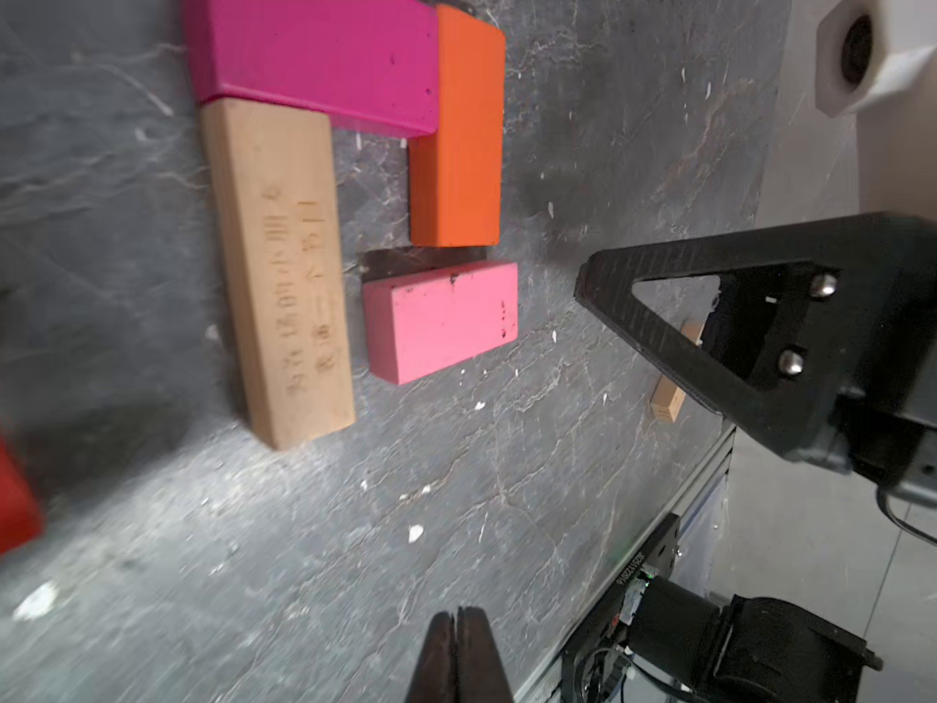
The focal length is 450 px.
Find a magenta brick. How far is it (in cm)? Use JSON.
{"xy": [317, 61], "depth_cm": 10.0}
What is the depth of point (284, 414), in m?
0.11
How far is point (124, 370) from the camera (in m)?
0.10
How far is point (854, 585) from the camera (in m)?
0.55
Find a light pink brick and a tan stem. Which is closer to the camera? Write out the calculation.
Light pink brick: at (443, 321), depth ≈ 14.5 cm
Tan stem: at (282, 275), depth ≈ 10.5 cm
Depths: 10.5 < 14.5
Closer: tan stem
